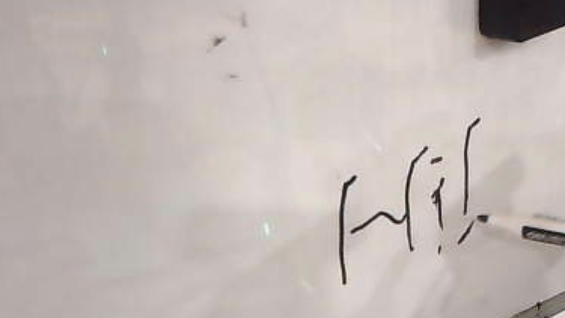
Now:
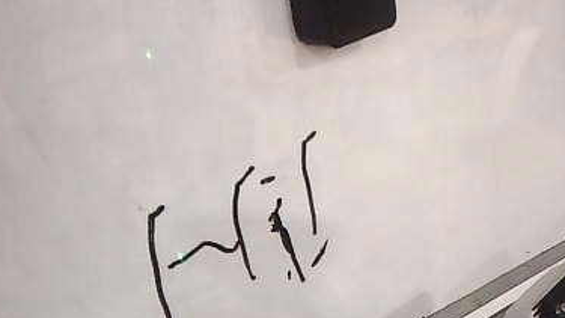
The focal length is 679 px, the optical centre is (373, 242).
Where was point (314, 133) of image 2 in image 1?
[478, 120]
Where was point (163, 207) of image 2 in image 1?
[355, 177]
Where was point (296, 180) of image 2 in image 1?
[457, 162]
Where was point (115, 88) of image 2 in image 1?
[337, 67]
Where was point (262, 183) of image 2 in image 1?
[432, 162]
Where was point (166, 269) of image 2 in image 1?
[349, 233]
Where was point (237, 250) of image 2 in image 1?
[403, 223]
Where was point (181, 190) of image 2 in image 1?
[371, 163]
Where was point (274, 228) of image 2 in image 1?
[435, 205]
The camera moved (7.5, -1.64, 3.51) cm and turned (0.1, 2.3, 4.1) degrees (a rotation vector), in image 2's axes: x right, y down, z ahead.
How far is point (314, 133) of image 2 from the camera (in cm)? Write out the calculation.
Match in image 1: (478, 120)
Lens distortion: small
Corrected for the turn = (478, 120) rotated by (-0.1, -2.3, -4.1) degrees = (441, 116)
Shift in x = 441 - 314 = 127 px
Pixels from centre = 441 - 373 = 68 px
Depth = (focal length * move right - pixels from centre * move ahead) / shift = (679 * 7.5 - 68 * 3.51) / 127 = (5092.5 - 238.68) / 127 = 4853.82 / 127 = 38.2 cm
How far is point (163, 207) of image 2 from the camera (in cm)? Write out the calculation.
Match in image 1: (355, 177)
Lens distortion: small
Corrected for the turn = (355, 177) rotated by (-0.1, -2.3, -4.1) degrees = (323, 180)
Shift in x = 323 - 163 = 160 px
Pixels from centre = 323 - 373 = -50 px
Depth = (focal length * move right - pixels from centre * move ahead) / shift = (679 * 7.5 - (-50) * 3.51) / 160 = (5092.5 - (-175.5)) / 160 = 5268 / 160 = 32.9 cm
